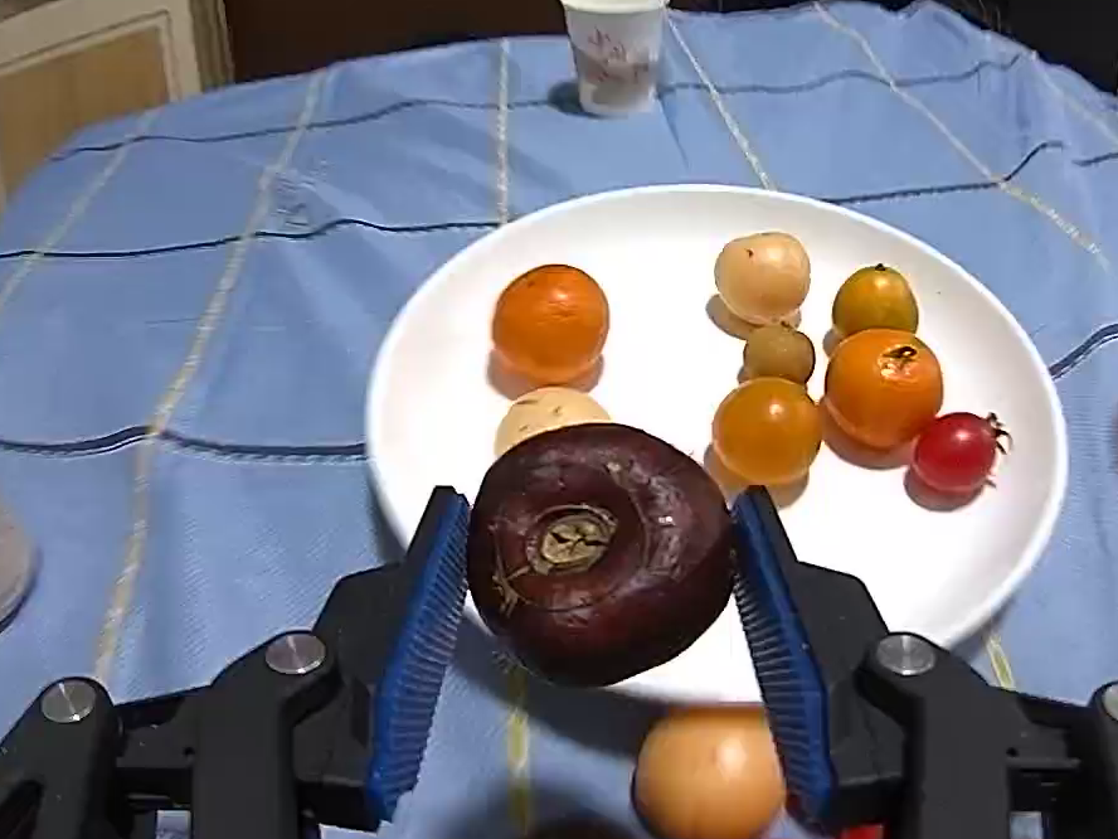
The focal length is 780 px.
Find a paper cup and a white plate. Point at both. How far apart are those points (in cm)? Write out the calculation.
Paper cup: at (616, 43), depth ~ 48.8 cm
White plate: at (685, 245), depth ~ 36.9 cm
Offset across the image ~ 14.8 cm
Depth offset = 48.8 - 36.9 = 11.9 cm
Total distance = sqrt(offset across the image**2 + depth offset**2) = sqrt(14.8**2 + 11.9**2) = 19.0 cm
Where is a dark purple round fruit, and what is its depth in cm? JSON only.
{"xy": [599, 553], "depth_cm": 10.8}
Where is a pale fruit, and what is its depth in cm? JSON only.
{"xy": [710, 780], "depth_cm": 17.2}
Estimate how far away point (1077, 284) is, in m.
0.34
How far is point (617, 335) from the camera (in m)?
0.33
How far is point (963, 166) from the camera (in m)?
0.47
